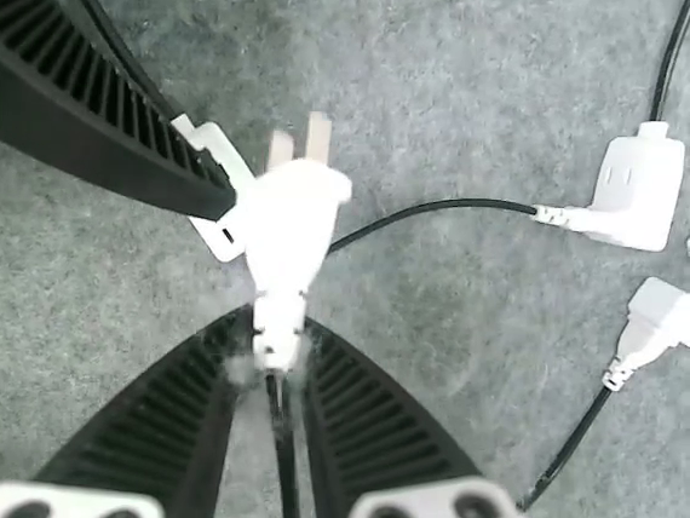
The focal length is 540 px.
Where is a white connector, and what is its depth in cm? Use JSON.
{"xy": [630, 213], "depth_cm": 23.9}
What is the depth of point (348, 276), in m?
0.248
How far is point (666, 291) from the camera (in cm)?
26.5
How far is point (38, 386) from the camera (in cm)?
23.1
